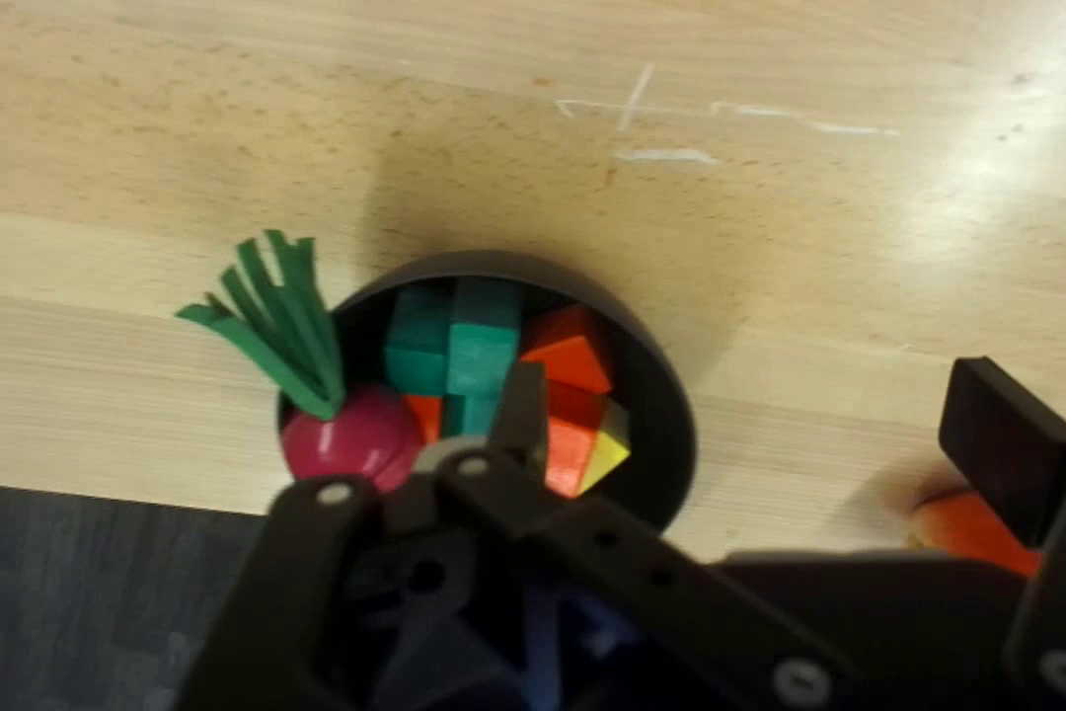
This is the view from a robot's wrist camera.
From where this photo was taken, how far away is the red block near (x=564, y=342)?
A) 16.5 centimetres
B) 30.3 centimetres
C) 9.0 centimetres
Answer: B) 30.3 centimetres
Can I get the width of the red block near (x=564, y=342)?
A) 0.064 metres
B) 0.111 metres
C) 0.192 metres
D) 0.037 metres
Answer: D) 0.037 metres
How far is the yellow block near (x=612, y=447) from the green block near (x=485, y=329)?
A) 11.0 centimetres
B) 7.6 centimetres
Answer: B) 7.6 centimetres
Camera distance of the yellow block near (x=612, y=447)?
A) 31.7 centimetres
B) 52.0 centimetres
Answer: A) 31.7 centimetres
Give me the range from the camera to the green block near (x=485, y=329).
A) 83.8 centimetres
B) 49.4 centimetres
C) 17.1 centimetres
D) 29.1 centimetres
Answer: D) 29.1 centimetres
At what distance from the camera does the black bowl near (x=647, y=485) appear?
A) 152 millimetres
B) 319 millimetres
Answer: B) 319 millimetres
